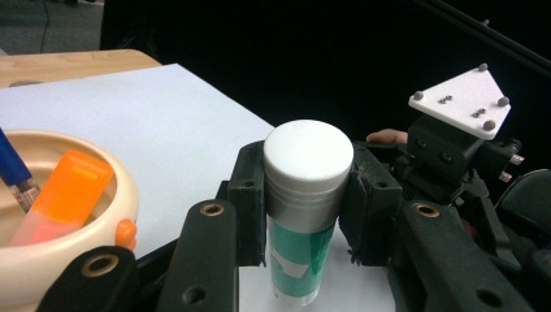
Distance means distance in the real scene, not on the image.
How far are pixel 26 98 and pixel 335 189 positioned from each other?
0.386m

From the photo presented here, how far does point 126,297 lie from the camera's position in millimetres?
53

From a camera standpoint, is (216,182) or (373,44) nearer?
(216,182)

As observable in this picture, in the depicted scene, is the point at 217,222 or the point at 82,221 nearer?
the point at 217,222

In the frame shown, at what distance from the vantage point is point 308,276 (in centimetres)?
12.7

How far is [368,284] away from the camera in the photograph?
0.329 m

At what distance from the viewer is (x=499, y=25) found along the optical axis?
2.840ft

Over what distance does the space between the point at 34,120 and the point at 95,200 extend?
21.7 centimetres

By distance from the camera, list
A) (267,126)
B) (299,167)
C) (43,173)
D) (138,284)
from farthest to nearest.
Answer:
1. (267,126)
2. (43,173)
3. (299,167)
4. (138,284)

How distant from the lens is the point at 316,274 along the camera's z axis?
0.435 feet

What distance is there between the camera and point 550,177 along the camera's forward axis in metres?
0.790

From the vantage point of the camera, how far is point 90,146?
17.5 cm

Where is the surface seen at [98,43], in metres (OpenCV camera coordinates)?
(-1.138, -0.725, 1.797)

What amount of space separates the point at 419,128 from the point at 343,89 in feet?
3.027

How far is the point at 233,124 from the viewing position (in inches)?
18.64

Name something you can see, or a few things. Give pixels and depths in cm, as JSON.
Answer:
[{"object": "green glue stick", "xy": [302, 215], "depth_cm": 9.1}]

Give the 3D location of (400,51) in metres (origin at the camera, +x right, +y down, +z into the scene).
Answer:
(0.433, -0.363, 0.969)

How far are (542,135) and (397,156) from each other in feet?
3.296
